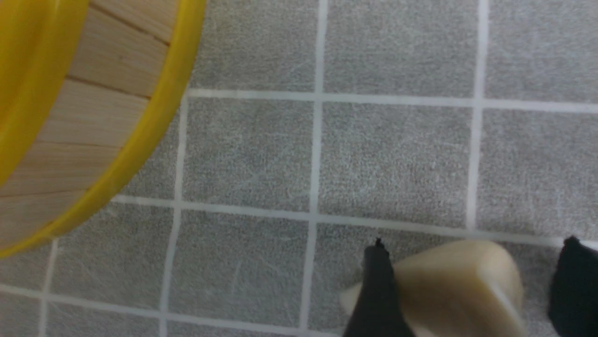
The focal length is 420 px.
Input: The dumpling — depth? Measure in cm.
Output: 12.2 centimeters
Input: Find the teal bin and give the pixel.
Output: I can't tell, because I don't see any teal bin.
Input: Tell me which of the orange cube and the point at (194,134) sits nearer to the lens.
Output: I can't see the orange cube here.
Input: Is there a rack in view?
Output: no
